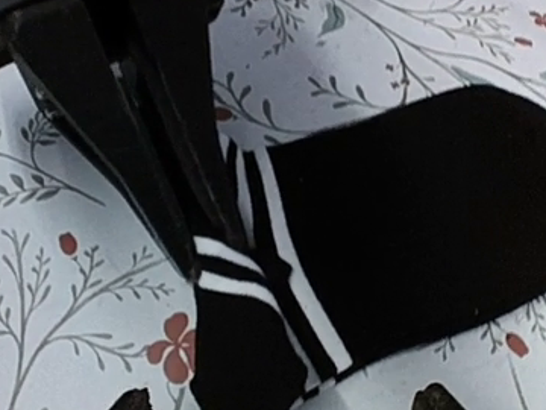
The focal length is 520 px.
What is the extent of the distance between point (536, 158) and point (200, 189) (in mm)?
114

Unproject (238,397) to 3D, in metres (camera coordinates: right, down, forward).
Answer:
(-0.007, 0.042, 0.107)

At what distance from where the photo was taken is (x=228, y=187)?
129 millimetres

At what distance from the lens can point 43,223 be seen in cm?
15.4

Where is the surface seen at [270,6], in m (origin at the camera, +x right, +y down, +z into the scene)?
(-0.001, -0.089, 0.222)

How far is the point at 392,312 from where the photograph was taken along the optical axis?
0.459ft

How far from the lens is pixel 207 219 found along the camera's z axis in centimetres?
13.2

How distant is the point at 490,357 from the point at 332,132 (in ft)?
0.29

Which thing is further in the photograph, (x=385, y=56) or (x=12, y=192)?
(x=385, y=56)

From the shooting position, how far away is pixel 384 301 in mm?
142

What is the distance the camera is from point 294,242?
15.2cm

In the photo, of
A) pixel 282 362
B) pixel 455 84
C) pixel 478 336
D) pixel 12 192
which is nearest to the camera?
pixel 282 362

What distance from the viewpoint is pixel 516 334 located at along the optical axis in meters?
0.14

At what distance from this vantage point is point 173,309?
0.462ft

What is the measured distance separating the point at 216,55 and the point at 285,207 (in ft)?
0.26

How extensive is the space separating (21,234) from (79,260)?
0.02 meters

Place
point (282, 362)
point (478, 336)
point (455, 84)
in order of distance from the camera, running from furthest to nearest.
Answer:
1. point (455, 84)
2. point (478, 336)
3. point (282, 362)

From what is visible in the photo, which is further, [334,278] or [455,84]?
[455,84]

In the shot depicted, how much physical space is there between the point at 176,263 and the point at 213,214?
1.5cm

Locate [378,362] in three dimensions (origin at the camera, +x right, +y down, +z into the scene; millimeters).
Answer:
(28, 43, 133)

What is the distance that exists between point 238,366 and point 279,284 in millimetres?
35

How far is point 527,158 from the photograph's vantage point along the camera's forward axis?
16.3cm

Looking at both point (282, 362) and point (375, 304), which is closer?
point (282, 362)
